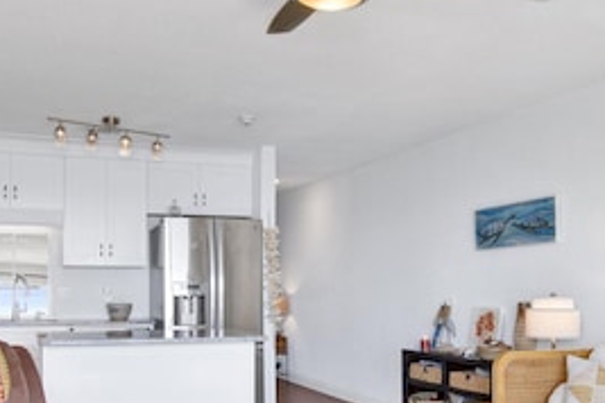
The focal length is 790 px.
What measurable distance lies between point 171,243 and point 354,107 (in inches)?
87.6

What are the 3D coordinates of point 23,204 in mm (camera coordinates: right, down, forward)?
(-2356, 48, 6810)

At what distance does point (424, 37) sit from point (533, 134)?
1.73 metres

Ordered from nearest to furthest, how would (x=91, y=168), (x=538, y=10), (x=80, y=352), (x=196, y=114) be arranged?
(x=538, y=10)
(x=80, y=352)
(x=196, y=114)
(x=91, y=168)

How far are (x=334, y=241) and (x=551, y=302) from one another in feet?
13.9

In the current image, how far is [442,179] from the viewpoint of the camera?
21.4ft

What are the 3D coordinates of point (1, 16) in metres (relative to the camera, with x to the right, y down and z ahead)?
(-1.39, -0.84, 3.83)

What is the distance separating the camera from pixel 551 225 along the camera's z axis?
5187 millimetres

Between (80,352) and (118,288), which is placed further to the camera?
(118,288)

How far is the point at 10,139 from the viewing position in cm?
679

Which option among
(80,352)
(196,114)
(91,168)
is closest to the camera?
(80,352)

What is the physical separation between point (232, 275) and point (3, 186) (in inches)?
80.5

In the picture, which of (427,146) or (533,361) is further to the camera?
(427,146)

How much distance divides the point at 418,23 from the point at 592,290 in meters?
2.12

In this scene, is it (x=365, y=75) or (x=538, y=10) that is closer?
(x=538, y=10)

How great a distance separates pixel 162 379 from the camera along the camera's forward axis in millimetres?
4580

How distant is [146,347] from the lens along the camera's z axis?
458cm

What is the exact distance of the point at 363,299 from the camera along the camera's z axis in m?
7.81

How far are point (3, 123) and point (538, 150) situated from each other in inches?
157

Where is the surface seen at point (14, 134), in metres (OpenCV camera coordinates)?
(-2.35, -0.53, 6.64)

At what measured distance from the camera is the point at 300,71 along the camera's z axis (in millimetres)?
4693

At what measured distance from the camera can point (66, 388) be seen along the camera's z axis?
4412 mm

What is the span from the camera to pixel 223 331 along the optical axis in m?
6.73
